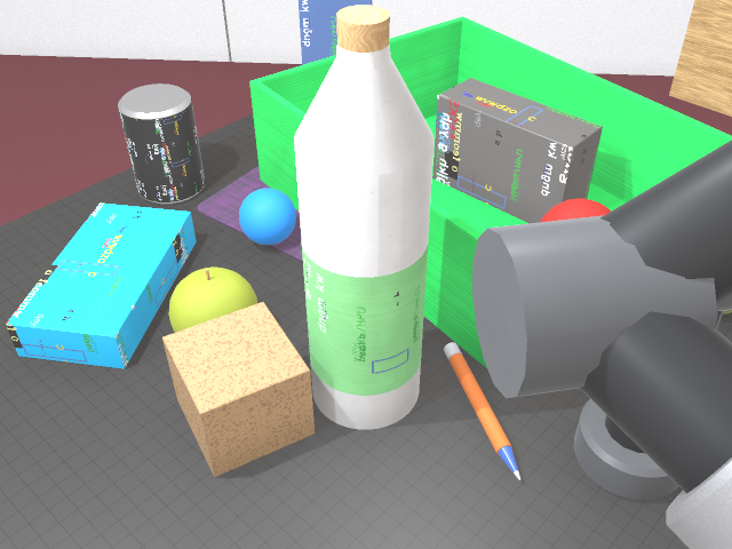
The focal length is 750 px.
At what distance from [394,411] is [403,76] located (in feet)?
1.54

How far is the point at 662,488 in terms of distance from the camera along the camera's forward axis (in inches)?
20.78

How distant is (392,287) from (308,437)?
0.16 metres

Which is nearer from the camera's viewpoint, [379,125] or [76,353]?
[379,125]

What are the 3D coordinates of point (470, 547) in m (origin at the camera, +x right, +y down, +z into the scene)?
(0.071, 0.185, 0.512)

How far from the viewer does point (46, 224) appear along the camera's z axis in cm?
80.1

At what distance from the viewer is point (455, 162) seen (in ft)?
2.69

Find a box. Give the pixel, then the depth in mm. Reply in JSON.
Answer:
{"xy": [104, 286], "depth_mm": 664}

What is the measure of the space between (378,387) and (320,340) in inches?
2.22

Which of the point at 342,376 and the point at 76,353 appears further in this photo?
the point at 76,353

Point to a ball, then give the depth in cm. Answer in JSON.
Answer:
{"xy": [267, 216], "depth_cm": 72.9}

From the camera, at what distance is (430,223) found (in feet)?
2.03

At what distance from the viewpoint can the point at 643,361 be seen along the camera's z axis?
0.25 meters

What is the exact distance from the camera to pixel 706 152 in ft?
2.35

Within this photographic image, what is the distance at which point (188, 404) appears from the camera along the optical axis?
1.822 ft

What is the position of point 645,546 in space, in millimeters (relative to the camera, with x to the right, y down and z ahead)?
(191, 185, 511)

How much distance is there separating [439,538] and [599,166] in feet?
1.58

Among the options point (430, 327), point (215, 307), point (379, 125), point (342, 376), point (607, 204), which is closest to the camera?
point (379, 125)

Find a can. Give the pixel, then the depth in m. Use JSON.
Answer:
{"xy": [162, 142], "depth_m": 0.778}

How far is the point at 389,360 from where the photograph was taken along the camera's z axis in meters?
0.55
